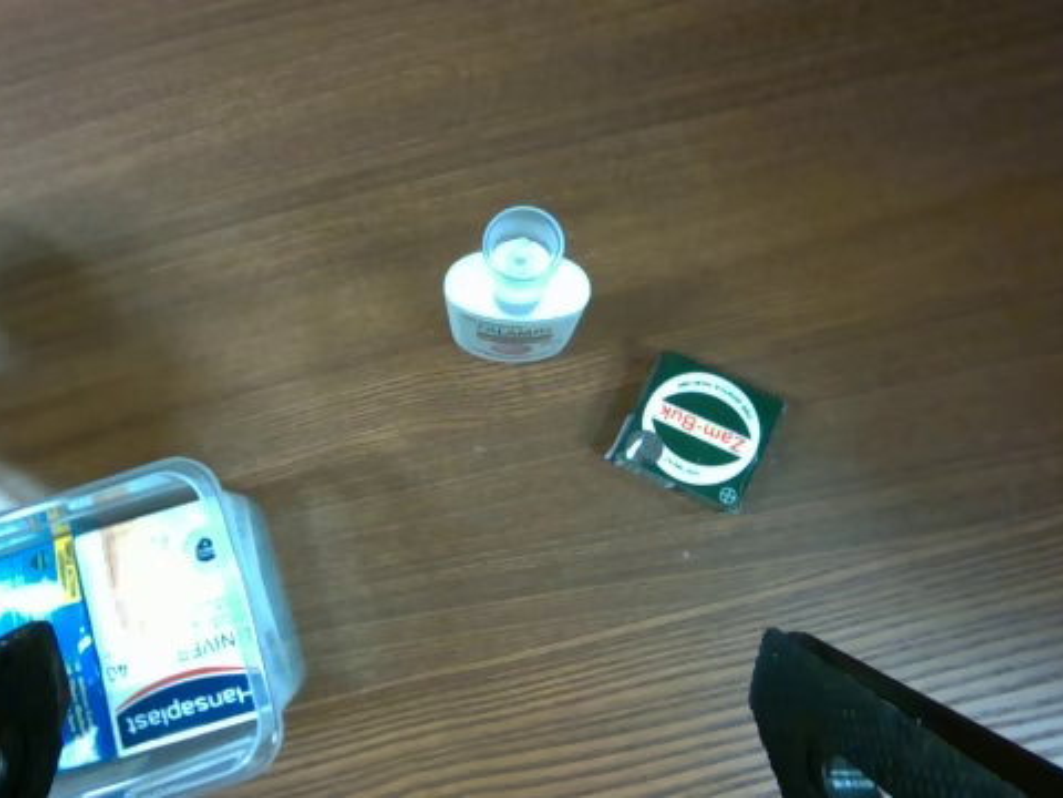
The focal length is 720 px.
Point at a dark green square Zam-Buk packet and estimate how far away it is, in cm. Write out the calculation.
Position in the image: (696, 431)
Endpoints: (638, 405), (758, 458)
Apparent size = sqrt((758 - 638)**2 + (458 - 405)**2) = 131 px
Real size ~ 6.2 cm
Depth = focal length * real size / apparent size = 720 * 6.2 / 131 = 34.1 cm
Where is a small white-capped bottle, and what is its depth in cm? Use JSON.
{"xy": [514, 287], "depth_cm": 28.6}
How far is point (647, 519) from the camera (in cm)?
37.9
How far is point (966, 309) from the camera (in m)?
0.386
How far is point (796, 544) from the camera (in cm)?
37.1
